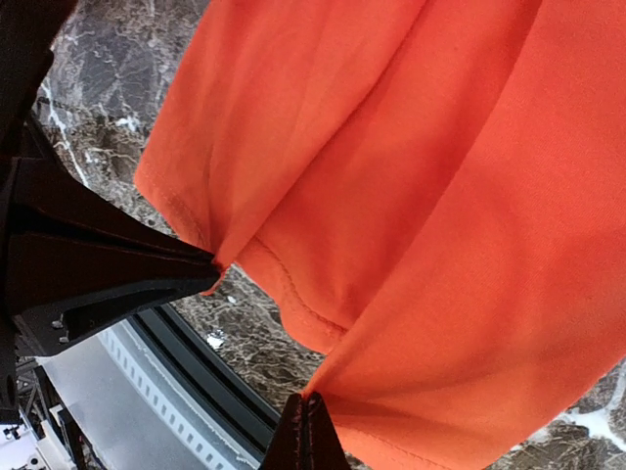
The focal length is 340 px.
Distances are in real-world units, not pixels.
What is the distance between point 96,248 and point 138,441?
32.9cm

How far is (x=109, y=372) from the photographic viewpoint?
28.1 cm

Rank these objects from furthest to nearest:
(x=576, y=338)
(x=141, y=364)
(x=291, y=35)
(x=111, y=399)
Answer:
1. (x=111, y=399)
2. (x=141, y=364)
3. (x=291, y=35)
4. (x=576, y=338)

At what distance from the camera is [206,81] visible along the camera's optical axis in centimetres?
13.9

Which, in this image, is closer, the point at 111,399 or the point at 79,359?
the point at 111,399

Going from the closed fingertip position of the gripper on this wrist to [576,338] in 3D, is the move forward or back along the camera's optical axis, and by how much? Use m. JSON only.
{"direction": "back", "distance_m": 0.023}

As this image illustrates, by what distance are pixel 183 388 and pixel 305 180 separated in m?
0.18

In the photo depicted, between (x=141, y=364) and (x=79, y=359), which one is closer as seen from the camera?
(x=141, y=364)

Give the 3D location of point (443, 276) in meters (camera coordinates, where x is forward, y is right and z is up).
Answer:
(0.087, 0.039, -0.011)

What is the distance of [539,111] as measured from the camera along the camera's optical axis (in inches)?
2.78

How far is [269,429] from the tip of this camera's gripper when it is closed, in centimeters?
10.9

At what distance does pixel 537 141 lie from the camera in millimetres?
72

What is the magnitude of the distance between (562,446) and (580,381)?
6.0 centimetres

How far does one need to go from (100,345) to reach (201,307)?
179 mm

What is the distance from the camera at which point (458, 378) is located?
0.289 feet

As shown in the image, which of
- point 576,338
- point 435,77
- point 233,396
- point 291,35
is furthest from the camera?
point 233,396

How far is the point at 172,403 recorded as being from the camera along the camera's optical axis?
22.4 centimetres

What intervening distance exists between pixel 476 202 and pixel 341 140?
0.174 feet

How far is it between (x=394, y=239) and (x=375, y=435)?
0.227 ft

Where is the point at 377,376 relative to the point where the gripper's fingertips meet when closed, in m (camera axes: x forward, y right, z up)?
(0.000, 0.022, 0.009)

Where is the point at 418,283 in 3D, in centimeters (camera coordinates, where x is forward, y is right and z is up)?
(9.0, 3.2, -1.3)

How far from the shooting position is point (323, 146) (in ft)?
0.38

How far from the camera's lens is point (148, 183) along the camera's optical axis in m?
0.17

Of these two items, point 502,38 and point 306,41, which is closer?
point 502,38

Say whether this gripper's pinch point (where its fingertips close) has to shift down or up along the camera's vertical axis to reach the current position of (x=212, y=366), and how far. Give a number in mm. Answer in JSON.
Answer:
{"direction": "down", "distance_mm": 29}

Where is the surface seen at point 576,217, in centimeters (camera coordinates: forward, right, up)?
(6.9, 7.3, 0.5)

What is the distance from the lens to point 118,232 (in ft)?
0.31
